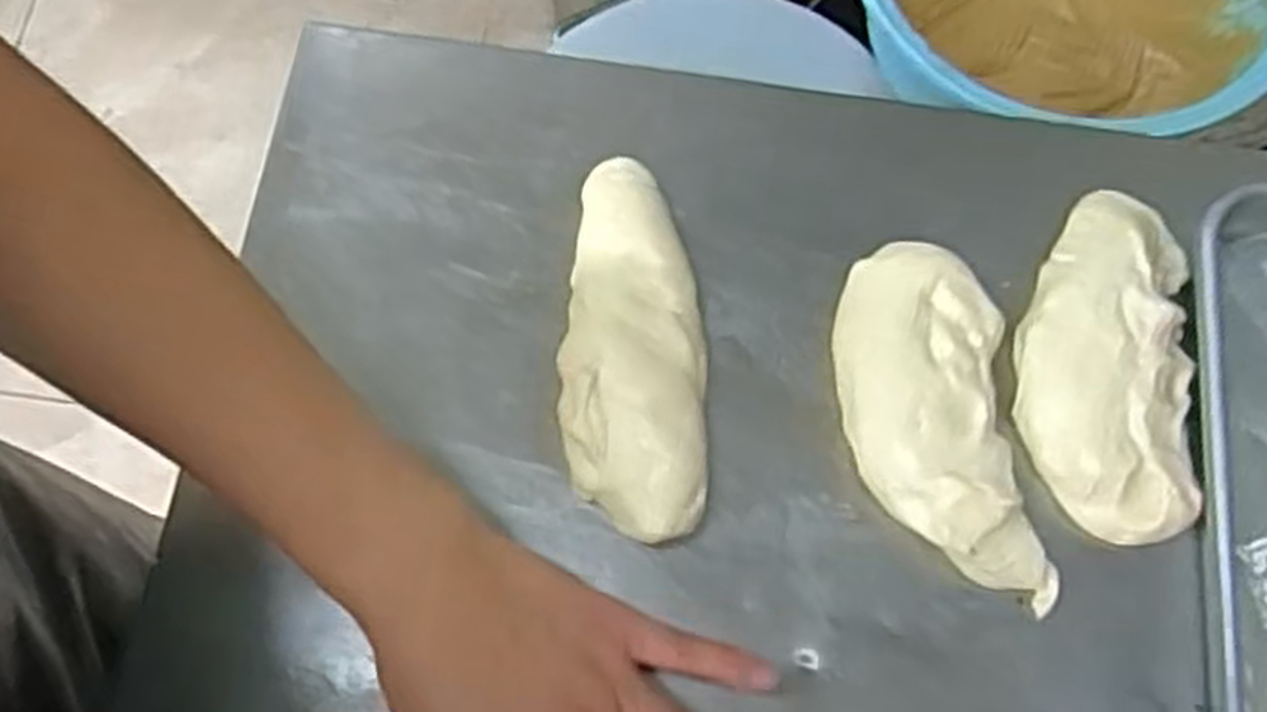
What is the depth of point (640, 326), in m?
0.458
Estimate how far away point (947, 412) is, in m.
0.454
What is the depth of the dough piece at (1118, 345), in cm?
47.8
